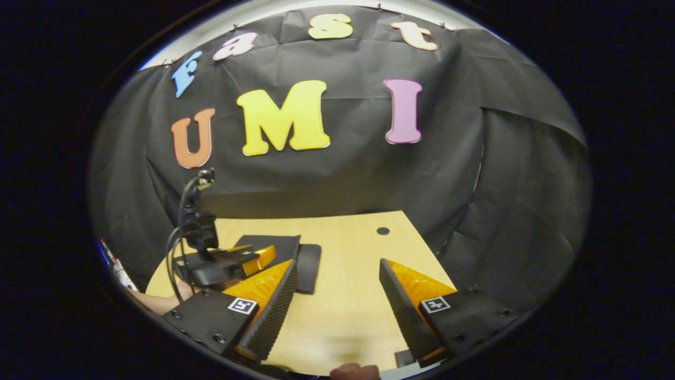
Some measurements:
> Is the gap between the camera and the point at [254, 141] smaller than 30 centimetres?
no
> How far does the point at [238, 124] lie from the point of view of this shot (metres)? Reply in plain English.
Along the camera's viewing axis, the point at [238, 124] is 0.525 metres out.
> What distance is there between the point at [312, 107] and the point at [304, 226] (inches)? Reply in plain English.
Going straight from the point at [312, 107] to the point at [304, 226] covers 21.1 inches.
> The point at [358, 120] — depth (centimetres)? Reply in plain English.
From where the picture was taken, the point at [358, 120] is about 54.1 centimetres away.
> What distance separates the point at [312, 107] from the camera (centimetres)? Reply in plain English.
Along the camera's viewing axis, the point at [312, 107] is 51.5 centimetres out.
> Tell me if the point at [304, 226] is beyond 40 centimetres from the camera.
yes
